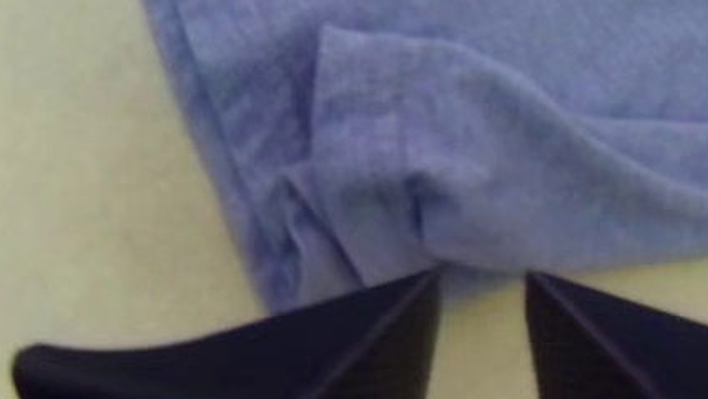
Input: Tell me if point <381, 320> is farther away than point <132, 245>. Format: JSON
Output: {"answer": false}
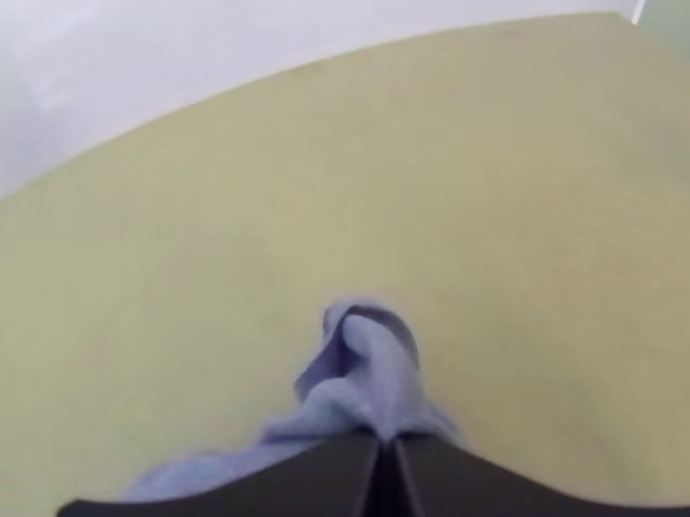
Input: Tell me if point <504, 57> is farther away than point <386, 273>. Format: JSON
Output: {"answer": true}
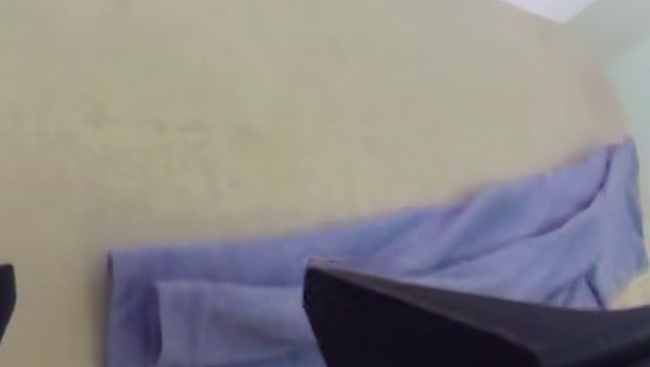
Input: Tell me if point <239, 336> is farther away than point <474, 188>. Format: JSON
Output: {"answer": false}
